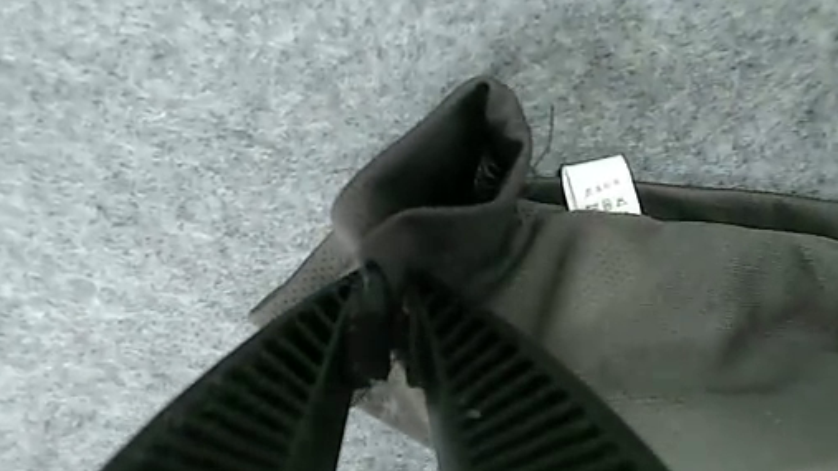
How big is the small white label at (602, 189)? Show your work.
Physical span: about 1.6 cm
Edge pixels: (563, 197), (633, 184)
Span in the image = sqrt((633 - 563)^2 + (197 - 184)^2) = 71 px
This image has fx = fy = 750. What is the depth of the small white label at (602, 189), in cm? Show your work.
Depth = focal length * physical span / span in the image = 750 * 1.6 / 71 = 16.9 cm
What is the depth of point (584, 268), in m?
0.16
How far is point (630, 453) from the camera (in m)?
0.09
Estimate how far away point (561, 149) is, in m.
0.16
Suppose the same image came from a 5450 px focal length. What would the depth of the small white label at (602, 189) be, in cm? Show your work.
Depth = focal length * physical span / span in the image = 5450 * 1.6 / 71 = 122.8 cm
